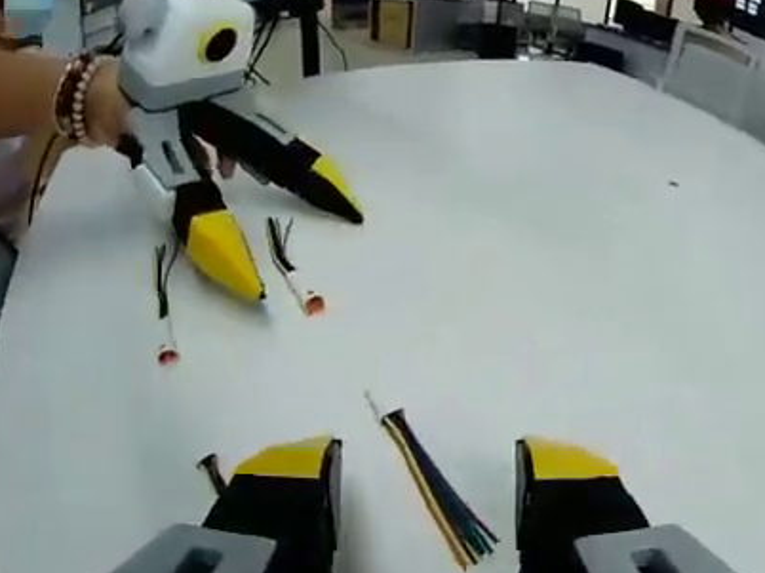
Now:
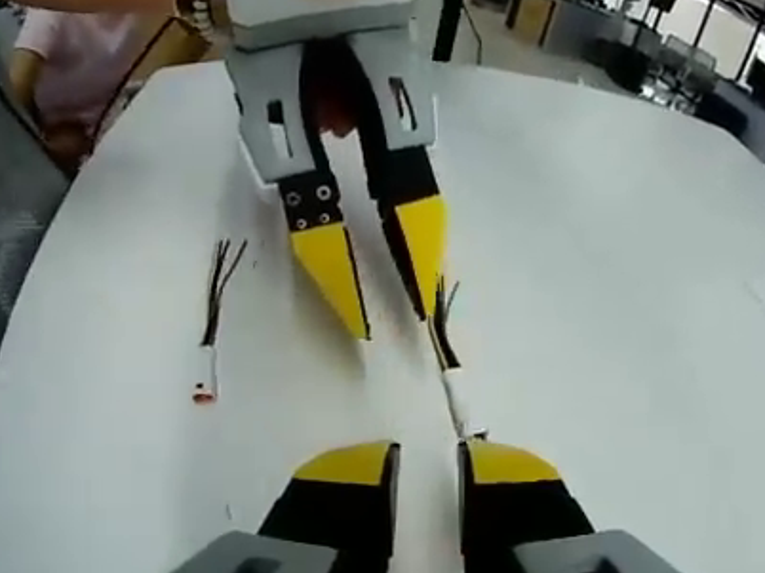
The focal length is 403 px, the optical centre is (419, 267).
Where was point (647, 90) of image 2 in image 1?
[522, 57]
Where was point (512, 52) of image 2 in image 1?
[381, 57]
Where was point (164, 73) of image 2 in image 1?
[70, 153]
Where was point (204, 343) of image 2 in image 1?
[160, 317]
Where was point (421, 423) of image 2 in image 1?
[353, 320]
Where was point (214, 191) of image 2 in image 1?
[141, 217]
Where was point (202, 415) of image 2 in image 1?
[169, 375]
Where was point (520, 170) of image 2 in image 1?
[394, 134]
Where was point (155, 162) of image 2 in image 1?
[85, 214]
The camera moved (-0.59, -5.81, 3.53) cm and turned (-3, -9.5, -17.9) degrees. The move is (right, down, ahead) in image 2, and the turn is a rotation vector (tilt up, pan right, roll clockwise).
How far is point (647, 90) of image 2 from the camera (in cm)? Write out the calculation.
Same point in image 1: (522, 57)
Lens distortion: too large to triangulate
Estimated depth ≈ 384.5 cm
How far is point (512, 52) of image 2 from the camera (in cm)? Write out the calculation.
Same point in image 1: (381, 57)
Lens distortion: too large to triangulate
Estimated depth ≈ 367.4 cm
